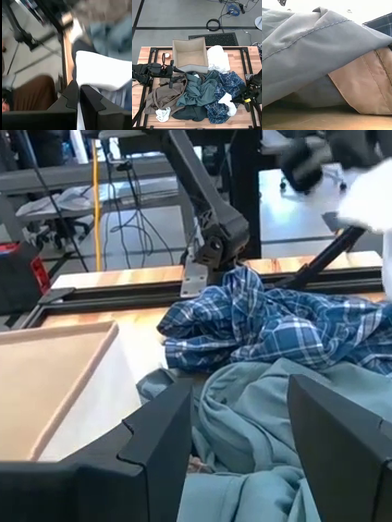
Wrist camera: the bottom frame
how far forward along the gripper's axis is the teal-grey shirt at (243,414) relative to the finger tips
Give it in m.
about 0.216 metres

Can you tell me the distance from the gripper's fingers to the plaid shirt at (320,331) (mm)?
about 318 millimetres

